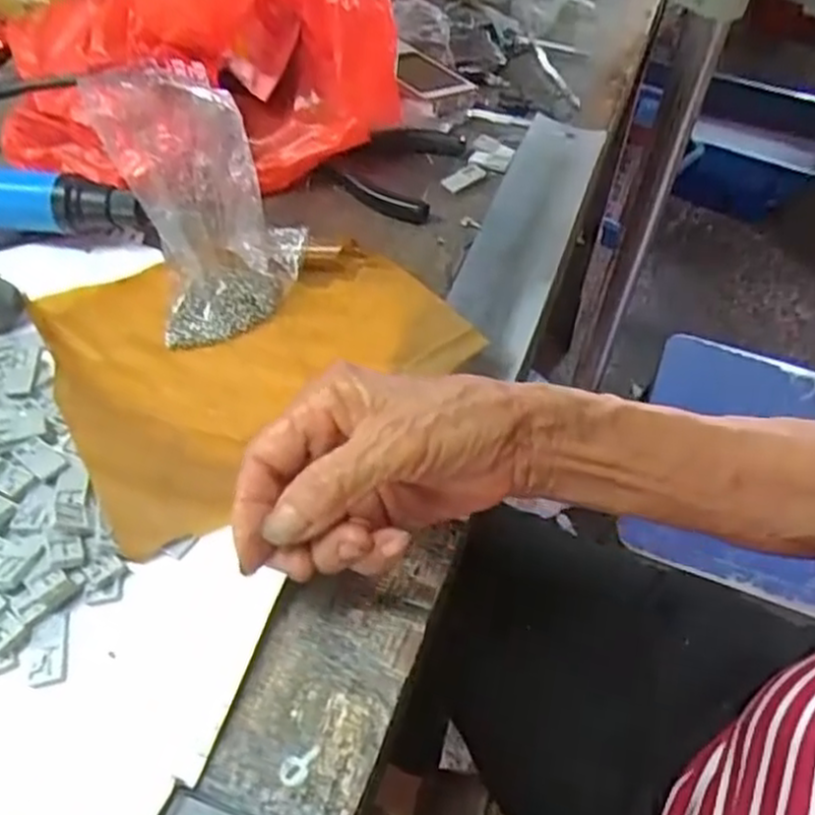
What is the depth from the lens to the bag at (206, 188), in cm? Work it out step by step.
Edge pixels: (156, 64), (249, 330)
Real size across the view ≈ 15.0 cm
Size in the image = √((249 - 156)² + (330 - 64)²) = 282 px
Focal length ≈ 760 px
Distance from the camera = focal length · real size / size in the image = 760 · 15.0 / 282 = 40.4 cm
